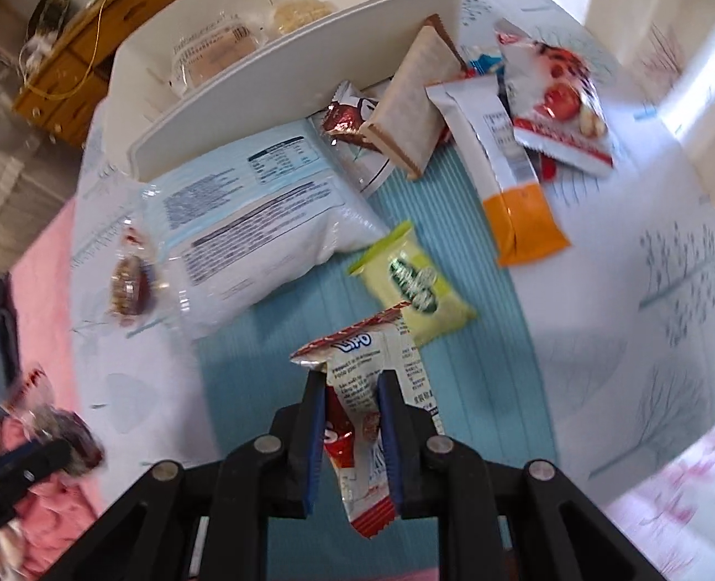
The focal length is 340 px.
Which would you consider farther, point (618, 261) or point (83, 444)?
point (83, 444)

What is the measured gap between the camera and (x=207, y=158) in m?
0.217

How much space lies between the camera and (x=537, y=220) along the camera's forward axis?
180 mm

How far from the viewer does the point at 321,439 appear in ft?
0.291

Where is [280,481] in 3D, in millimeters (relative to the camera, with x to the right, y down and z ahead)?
(-18, 44, 68)

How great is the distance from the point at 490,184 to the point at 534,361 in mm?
110

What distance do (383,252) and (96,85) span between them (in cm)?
125.0

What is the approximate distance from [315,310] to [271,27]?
304 mm

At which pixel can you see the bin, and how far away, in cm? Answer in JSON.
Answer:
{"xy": [240, 94], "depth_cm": 19.4}

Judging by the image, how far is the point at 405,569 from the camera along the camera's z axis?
0.172 metres

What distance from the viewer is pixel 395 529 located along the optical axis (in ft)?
0.592

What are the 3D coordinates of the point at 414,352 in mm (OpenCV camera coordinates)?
(22, 23, 126)

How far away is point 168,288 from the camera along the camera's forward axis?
19.2 centimetres

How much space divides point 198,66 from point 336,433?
35.5 centimetres

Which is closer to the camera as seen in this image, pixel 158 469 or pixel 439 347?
pixel 158 469

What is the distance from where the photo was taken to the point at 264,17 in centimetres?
30.4

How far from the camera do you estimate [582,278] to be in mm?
185

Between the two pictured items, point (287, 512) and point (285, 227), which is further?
point (285, 227)
